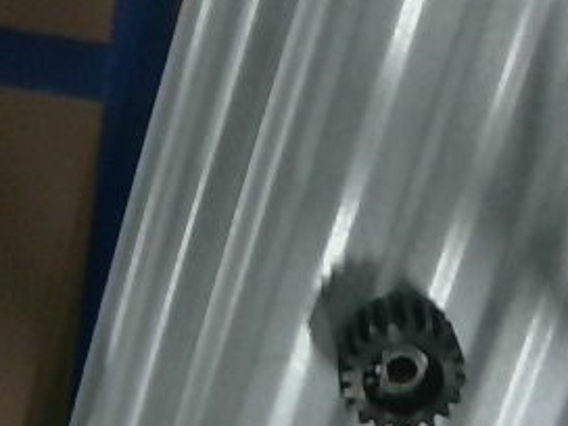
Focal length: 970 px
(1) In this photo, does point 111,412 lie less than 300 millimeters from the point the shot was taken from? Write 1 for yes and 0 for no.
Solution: 1
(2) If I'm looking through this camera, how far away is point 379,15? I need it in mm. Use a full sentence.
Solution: The camera is separated from point 379,15 by 157 millimeters.
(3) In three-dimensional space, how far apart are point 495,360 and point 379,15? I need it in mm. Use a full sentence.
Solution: Measured in 3D, the distance from point 495,360 to point 379,15 is 65 millimeters.
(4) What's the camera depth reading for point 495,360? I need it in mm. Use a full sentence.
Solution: Point 495,360 lies at roughly 173 millimeters from the camera.
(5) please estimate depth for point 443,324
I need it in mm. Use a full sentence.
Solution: The distance between the camera and point 443,324 comes out to 163 millimeters.
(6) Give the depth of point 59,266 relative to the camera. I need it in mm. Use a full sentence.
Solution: Point 59,266 sits 175 millimeters from the camera.
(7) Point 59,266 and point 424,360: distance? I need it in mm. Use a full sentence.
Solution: The vector from point 59,266 to point 424,360 has a length of 65 millimeters.
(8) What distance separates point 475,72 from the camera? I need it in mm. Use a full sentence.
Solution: Looking through the camera, point 475,72 is about 159 millimeters away.
